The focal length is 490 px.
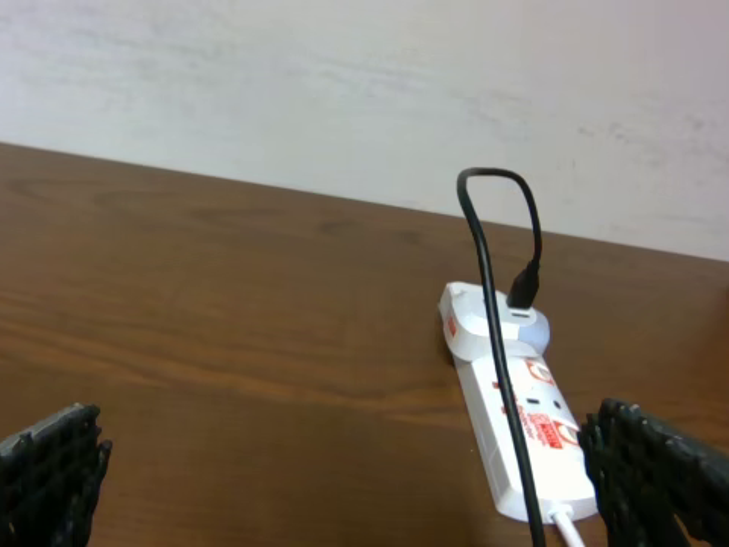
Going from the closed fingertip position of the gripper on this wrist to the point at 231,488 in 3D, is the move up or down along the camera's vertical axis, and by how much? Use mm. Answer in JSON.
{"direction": "down", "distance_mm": 80}

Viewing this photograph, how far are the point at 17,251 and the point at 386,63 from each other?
0.409 meters

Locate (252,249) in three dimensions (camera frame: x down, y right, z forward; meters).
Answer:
(-0.023, -0.108, 0.469)

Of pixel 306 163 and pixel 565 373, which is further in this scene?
pixel 306 163

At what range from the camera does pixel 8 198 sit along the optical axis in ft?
1.565

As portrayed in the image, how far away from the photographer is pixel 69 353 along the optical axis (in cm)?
31.7

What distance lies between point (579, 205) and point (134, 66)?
0.556 meters

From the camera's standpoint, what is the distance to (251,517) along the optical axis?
0.808 feet

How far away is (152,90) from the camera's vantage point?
54.5 cm

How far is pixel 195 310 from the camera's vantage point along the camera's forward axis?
1.238 feet

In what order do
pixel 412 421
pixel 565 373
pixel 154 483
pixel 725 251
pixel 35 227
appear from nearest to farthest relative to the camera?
1. pixel 154 483
2. pixel 412 421
3. pixel 565 373
4. pixel 35 227
5. pixel 725 251

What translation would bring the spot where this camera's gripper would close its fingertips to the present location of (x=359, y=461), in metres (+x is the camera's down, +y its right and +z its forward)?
(0.075, 0.003, 0.193)

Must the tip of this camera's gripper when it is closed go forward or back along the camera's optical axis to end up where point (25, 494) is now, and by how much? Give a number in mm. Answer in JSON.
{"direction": "back", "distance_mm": 27}

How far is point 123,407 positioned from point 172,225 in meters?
0.241

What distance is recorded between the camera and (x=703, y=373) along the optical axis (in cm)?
44.7

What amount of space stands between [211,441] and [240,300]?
5.57 inches

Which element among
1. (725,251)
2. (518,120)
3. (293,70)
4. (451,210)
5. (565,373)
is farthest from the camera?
(725,251)

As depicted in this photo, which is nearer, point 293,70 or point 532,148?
point 293,70

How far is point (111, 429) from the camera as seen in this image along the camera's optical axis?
0.273m

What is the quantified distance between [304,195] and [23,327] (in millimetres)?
347

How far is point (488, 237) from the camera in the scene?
1.920 feet

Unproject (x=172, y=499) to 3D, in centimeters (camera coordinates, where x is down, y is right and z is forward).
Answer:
(11.6, -9.9, 24.6)

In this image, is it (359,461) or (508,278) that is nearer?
(359,461)

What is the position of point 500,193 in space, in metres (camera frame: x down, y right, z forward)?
(-0.099, 0.168, 0.625)

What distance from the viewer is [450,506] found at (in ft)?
0.901

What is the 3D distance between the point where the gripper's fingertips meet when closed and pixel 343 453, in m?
0.209

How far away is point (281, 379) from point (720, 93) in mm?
577
